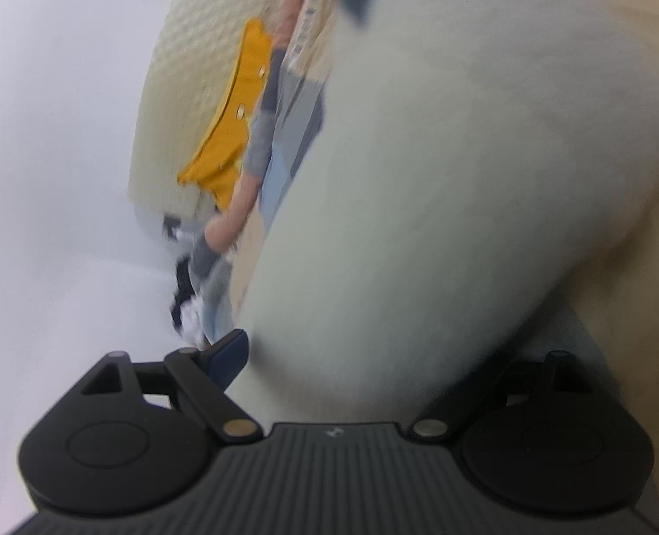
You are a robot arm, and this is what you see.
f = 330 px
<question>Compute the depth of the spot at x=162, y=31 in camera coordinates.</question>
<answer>Looks like 0.82 m.</answer>
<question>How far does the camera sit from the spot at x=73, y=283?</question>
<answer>Its depth is about 1.31 m.</answer>
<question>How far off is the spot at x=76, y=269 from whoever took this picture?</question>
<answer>The camera is 1.38 m from the spot at x=76, y=269.</answer>
